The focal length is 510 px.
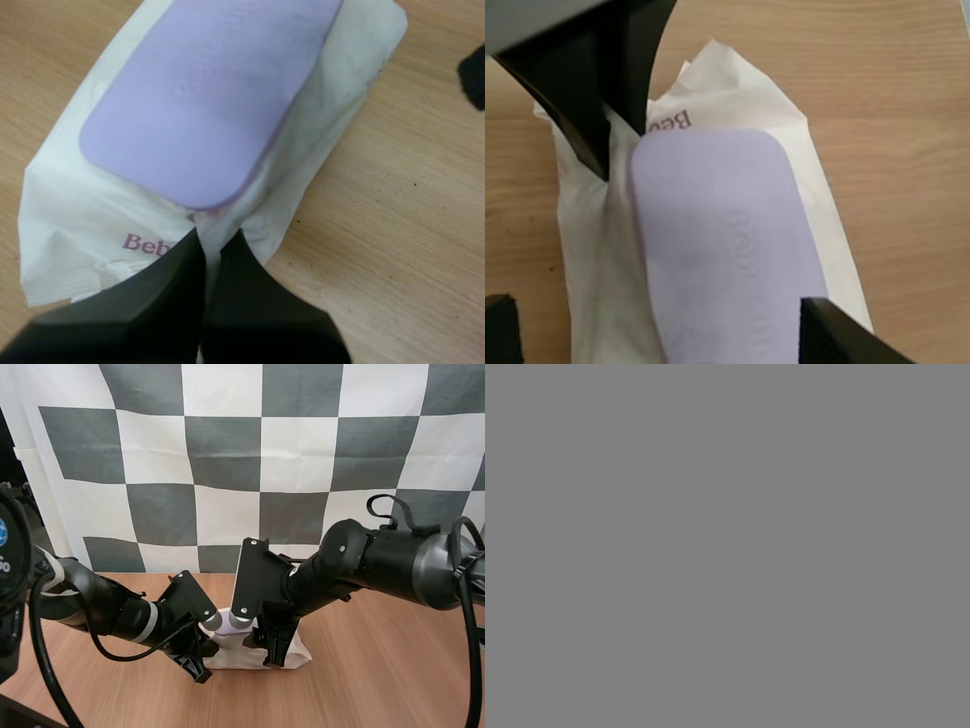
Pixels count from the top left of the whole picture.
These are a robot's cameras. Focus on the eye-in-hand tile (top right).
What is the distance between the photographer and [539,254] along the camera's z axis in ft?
0.742

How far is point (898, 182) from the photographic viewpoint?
31.4cm

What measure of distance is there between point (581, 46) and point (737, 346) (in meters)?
0.108

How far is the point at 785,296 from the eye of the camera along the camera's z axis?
183mm

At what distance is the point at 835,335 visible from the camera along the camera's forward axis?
0.300 feet

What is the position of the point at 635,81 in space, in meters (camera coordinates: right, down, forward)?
(-0.031, -0.034, 0.171)

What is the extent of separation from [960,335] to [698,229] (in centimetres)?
21.2

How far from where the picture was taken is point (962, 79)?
35.7 cm

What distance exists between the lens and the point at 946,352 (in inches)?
11.73

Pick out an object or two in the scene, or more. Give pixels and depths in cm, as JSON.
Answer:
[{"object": "lid", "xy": [727, 292], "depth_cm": 17.3}]

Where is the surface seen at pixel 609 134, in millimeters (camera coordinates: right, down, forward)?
(-42, -17, 181)

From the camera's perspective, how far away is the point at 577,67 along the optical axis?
5.85 inches

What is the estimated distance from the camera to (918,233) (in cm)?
31.1

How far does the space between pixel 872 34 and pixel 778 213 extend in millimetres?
196

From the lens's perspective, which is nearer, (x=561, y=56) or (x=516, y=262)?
(x=561, y=56)

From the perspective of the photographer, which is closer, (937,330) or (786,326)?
(786,326)

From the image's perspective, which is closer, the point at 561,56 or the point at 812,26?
the point at 561,56

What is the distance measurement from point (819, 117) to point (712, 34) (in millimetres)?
79
